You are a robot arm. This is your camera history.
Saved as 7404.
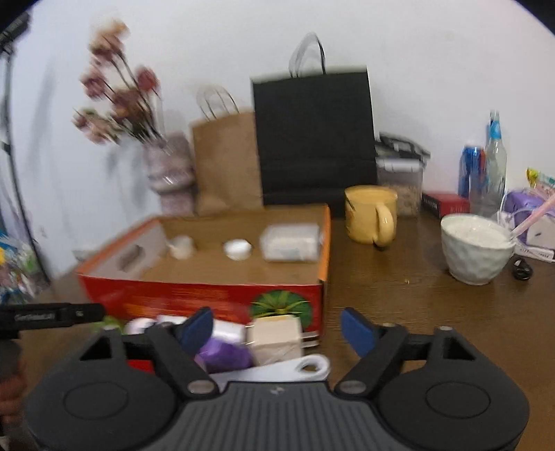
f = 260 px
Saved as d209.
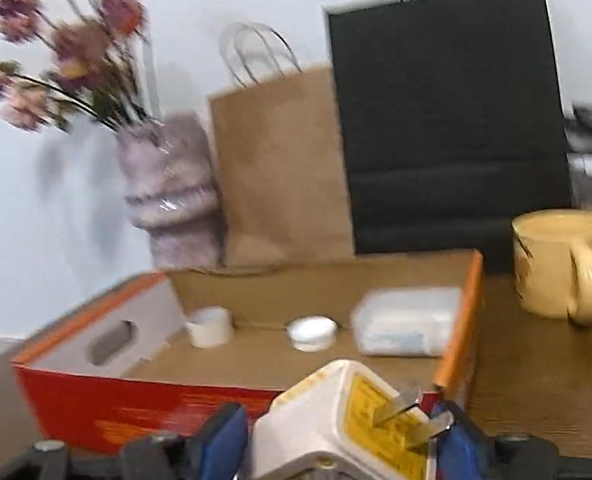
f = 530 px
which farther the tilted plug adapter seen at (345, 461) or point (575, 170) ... point (575, 170)
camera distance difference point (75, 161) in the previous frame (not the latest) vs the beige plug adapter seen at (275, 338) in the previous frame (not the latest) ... 0.622 m
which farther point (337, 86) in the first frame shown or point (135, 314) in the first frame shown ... point (337, 86) in the first frame shown
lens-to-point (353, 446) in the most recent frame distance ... 0.106 m
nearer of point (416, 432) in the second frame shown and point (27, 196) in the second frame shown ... point (416, 432) in the second frame shown
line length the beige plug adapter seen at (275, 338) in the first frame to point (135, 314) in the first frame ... 0.203 m
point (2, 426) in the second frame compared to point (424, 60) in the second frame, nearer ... point (2, 426) in the second frame
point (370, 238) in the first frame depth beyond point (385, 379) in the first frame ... 0.357 m
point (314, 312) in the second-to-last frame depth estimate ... 0.229 m
